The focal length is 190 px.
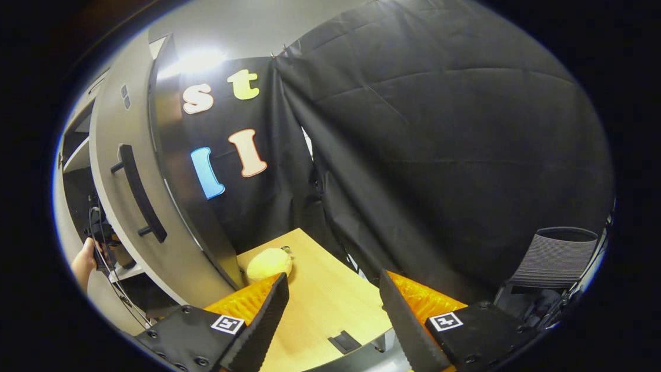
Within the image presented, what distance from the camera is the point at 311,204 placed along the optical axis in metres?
1.164

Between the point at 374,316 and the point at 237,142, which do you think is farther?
the point at 237,142

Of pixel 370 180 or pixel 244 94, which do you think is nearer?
pixel 370 180

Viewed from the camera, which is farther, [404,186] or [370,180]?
[370,180]

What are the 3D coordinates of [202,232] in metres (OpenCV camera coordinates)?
(-0.311, 0.121, 0.359)

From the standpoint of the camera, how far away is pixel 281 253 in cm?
61.4

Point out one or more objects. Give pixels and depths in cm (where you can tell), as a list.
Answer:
- light wooden table (326, 311): 41.6 cm
- yellow plush toy (269, 264): 54.5 cm
- open cabinet door (132, 217)

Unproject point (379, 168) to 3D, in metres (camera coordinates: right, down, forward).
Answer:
(0.200, -0.085, 0.745)

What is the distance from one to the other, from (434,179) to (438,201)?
8.7cm

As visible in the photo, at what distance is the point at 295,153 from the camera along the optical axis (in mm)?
1126

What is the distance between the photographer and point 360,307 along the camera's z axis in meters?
0.402

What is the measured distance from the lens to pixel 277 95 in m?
1.091

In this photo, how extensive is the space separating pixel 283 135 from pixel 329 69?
55.9 cm

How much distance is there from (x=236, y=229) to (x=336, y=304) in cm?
76.0

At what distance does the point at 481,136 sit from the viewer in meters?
0.376

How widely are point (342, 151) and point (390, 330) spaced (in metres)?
0.830

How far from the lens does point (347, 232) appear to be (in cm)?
99.6

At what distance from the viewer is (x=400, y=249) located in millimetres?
721
